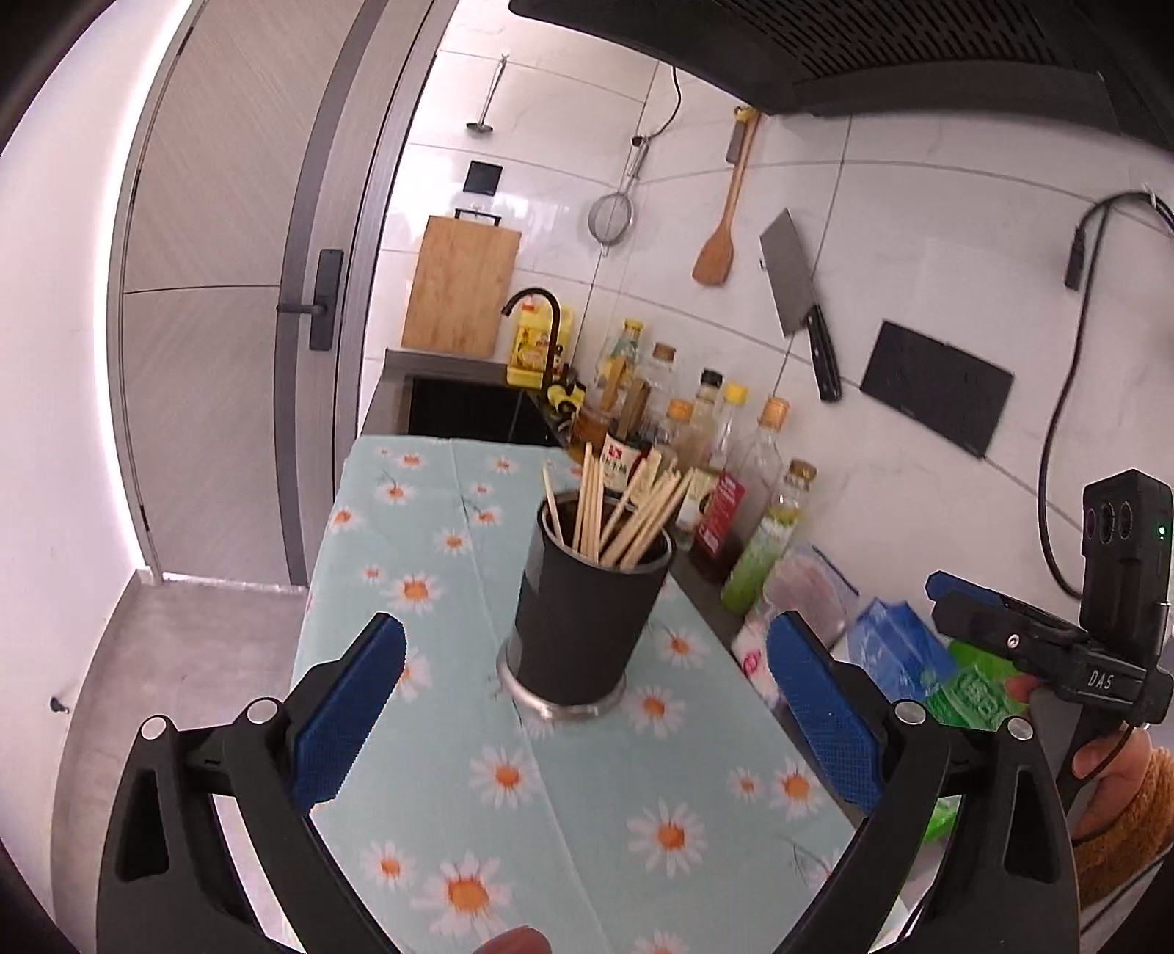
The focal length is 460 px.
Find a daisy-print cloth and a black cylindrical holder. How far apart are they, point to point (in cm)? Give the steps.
Daisy-print cloth: at (670, 823), depth ≈ 27.8 cm
Black cylindrical holder: at (580, 617), depth ≈ 30.8 cm
Offset across the image ≈ 18.1 cm
Depth offset = 30.8 − 27.8 = 3.0 cm
Distance = √(offset across the image² + depth offset²) = √(18.1² + 3.0²) = 18.3 cm
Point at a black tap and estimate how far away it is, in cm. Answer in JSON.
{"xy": [552, 346], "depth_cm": 109.8}
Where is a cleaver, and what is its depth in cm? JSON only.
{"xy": [784, 260], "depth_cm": 53.2}
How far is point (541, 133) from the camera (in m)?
0.920
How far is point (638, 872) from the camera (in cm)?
23.6
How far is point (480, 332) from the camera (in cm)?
114.9
